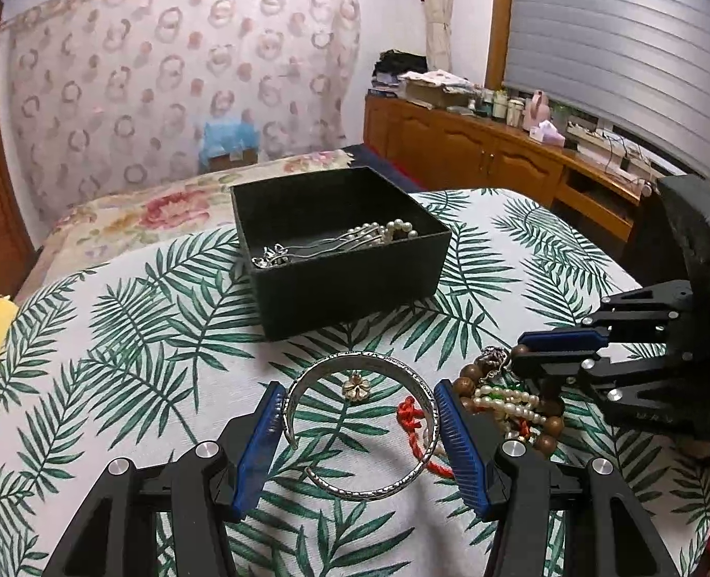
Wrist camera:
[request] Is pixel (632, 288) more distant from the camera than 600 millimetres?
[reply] No
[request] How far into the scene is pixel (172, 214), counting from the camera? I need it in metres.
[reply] 0.943 metres.
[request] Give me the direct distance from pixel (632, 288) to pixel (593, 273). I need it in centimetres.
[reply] They're about 6.5 centimetres apart.
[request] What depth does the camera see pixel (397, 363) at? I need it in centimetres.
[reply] Looks like 12.5 centimetres.
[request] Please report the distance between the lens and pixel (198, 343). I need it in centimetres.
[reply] It's 18.9 centimetres away.
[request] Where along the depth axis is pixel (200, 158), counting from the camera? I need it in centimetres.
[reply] The camera is 170.8 centimetres from pixel (200, 158).
